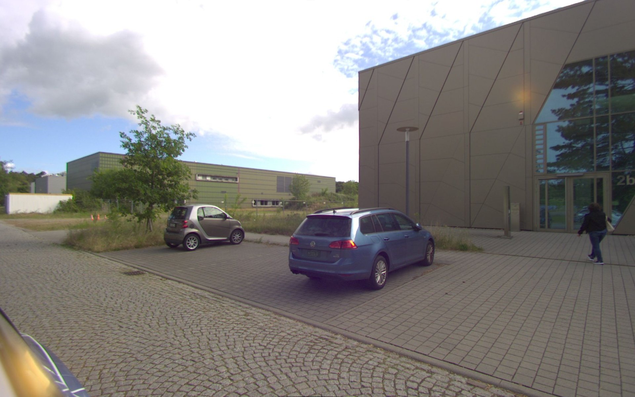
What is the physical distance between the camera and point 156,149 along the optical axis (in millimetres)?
14367

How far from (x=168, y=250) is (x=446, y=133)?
15.0 meters

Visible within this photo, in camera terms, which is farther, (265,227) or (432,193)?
(432,193)

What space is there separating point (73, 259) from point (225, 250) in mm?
4340

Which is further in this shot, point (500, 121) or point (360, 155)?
point (360, 155)

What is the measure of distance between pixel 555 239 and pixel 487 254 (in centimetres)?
523

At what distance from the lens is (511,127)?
16.0 m

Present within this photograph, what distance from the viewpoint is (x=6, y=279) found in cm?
677

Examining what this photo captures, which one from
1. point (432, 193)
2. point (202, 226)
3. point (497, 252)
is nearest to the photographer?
point (497, 252)

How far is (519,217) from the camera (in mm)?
15106

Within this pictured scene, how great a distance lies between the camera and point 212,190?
73.9 meters

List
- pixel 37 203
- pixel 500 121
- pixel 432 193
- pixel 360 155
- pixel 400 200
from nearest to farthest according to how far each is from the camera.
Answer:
pixel 500 121 < pixel 432 193 < pixel 400 200 < pixel 360 155 < pixel 37 203

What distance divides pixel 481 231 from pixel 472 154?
4.03 meters

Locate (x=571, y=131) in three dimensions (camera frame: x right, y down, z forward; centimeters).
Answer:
(2613, -649, 3334)

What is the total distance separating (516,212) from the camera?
1518cm

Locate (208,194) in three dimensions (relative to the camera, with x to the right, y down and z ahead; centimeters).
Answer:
(-2314, -55, 7307)

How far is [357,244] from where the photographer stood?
18.6 ft

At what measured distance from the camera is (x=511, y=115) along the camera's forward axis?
16046mm

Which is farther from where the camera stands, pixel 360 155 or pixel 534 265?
pixel 360 155

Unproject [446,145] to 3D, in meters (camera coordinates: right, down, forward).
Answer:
(7.33, -2.75, 18.10)

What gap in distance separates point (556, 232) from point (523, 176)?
2.79 metres

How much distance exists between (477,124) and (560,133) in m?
23.4

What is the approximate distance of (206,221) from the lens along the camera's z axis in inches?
460
